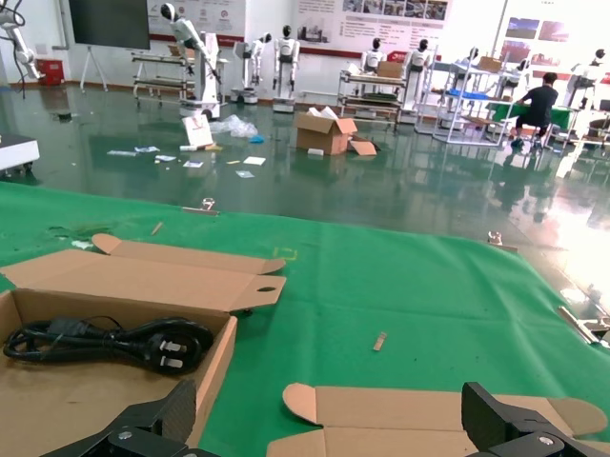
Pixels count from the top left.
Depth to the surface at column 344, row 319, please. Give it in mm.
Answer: The depth is 479 mm.
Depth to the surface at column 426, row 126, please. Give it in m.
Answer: I'd estimate 5.743 m.
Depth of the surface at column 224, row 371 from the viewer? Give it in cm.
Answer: About 36.7 cm from the camera.
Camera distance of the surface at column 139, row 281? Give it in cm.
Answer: Estimated at 45.7 cm.
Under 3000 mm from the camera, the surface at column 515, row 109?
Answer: no
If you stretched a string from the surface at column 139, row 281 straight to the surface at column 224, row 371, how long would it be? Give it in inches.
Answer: My estimate is 6.7 in.
